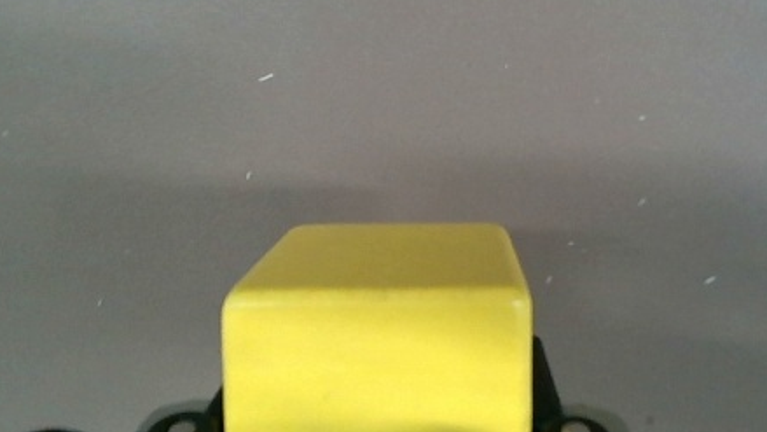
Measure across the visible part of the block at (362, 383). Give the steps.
Physical size ≈ 5.0 cm
Edge pixels: (224, 383), (530, 383)
Size in pixels = 530 - 224 = 306 px
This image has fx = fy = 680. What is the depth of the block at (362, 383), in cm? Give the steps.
Distance from the camera = focal length × physical size / size in pixels = 680 × 5.0 / 306 = 11.1 cm
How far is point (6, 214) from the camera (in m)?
0.22
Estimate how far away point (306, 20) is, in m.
0.21
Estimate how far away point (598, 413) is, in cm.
18.7
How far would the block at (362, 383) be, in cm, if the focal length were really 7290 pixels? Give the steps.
Distance from the camera = focal length × physical size / size in pixels = 7290 × 5.0 / 306 = 119.1 cm
